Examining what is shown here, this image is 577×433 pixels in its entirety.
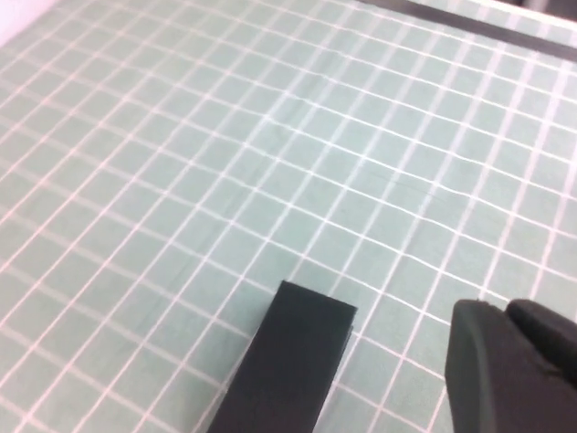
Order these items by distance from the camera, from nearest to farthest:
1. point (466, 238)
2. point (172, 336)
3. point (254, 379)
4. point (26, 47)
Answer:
point (254, 379)
point (172, 336)
point (466, 238)
point (26, 47)

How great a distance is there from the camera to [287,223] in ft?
1.733

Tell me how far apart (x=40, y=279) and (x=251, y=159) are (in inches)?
9.07

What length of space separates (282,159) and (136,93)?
0.192 meters

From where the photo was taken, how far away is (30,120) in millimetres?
606

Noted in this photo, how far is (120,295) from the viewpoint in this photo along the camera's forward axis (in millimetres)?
485

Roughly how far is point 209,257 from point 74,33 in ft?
1.226

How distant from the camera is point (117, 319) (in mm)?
472

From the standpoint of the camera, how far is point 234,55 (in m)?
0.665

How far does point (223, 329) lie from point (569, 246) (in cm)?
32.4

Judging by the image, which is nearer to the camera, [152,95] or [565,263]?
[565,263]

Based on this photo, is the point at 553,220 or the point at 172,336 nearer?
the point at 172,336

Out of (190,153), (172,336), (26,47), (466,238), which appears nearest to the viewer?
(172,336)

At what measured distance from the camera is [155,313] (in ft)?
1.557

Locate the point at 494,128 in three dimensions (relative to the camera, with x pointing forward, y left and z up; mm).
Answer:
(596, -220, 94)

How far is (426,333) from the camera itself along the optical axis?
46.4 cm

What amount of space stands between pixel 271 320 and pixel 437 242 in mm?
183

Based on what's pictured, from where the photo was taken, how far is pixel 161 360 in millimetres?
451

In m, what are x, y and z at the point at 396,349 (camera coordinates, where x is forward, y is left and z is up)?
(0.456, -0.089, -0.110)

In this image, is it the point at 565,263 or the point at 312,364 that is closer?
the point at 312,364

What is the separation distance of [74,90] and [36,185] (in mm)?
137

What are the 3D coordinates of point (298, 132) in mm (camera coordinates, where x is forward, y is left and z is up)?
(595, -10, 91)

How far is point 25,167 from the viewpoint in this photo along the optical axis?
56.8cm
